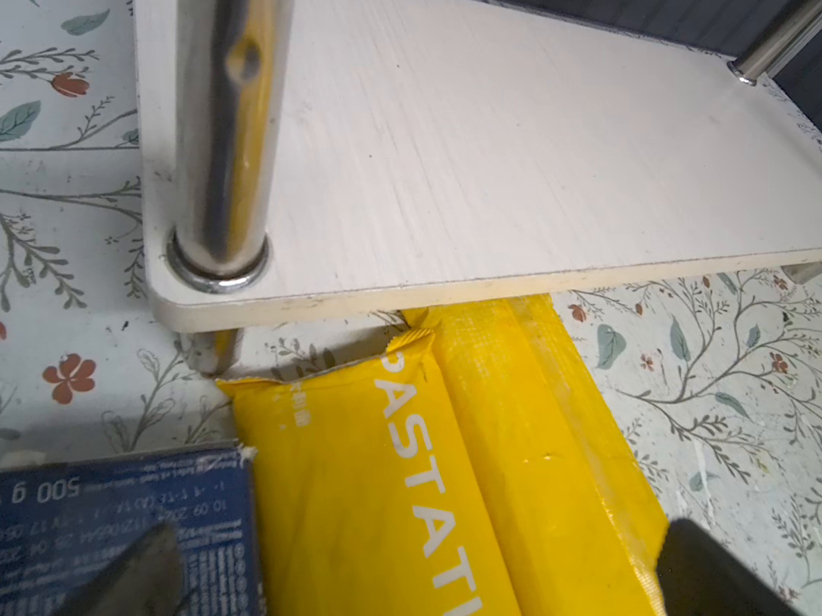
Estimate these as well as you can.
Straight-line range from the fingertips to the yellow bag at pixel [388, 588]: 73 millimeters.
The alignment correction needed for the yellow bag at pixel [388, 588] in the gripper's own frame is 10 millimeters to the left and 65 millimeters down.
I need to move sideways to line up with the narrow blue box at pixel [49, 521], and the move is 97 millimeters to the left.
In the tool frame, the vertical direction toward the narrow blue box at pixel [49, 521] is down.
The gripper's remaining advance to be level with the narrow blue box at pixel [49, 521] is 23 millimeters.
